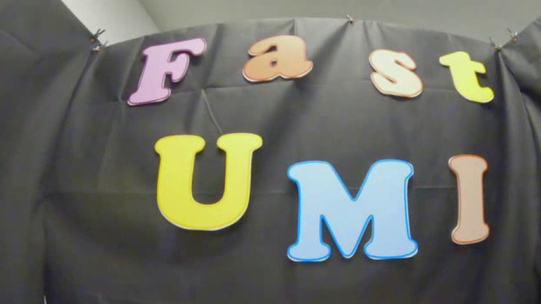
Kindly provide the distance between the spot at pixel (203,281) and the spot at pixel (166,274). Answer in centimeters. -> 12.7 centimeters
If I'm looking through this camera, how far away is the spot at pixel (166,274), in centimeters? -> 74.2 centimeters, roughly.
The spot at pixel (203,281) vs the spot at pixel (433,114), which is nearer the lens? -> The spot at pixel (203,281) is closer to the camera.
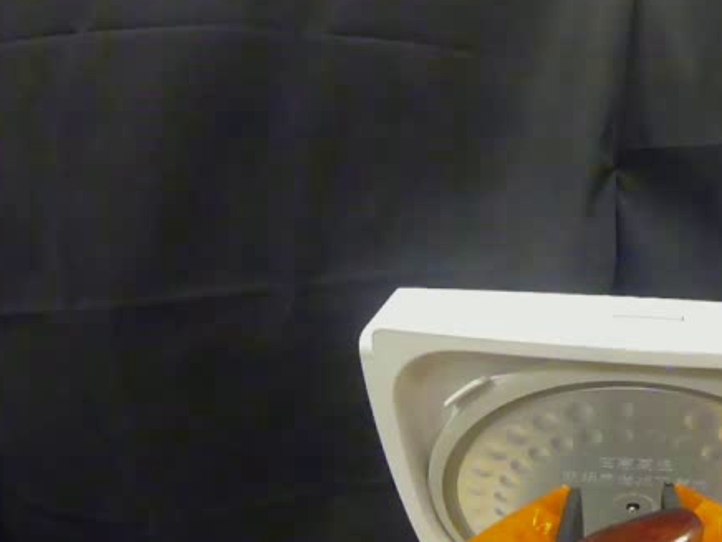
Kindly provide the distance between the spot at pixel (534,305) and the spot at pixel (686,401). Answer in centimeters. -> 6.3 centimeters
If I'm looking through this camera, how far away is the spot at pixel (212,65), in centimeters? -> 82.0 centimeters, roughly.
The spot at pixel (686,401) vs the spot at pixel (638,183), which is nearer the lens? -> The spot at pixel (686,401) is closer to the camera.
